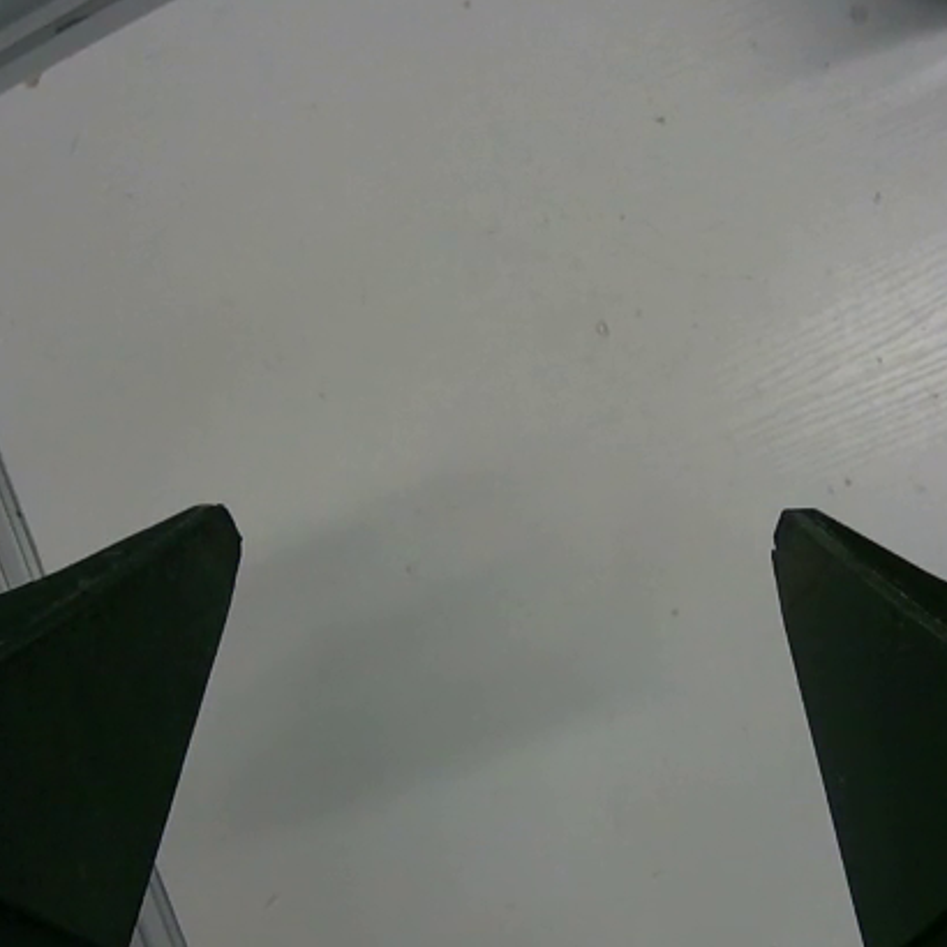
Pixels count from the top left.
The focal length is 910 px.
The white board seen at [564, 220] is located 28.7 cm from the end effector's fingertips.
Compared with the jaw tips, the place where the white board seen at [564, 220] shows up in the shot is higher.
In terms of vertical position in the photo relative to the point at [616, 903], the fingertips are further up.
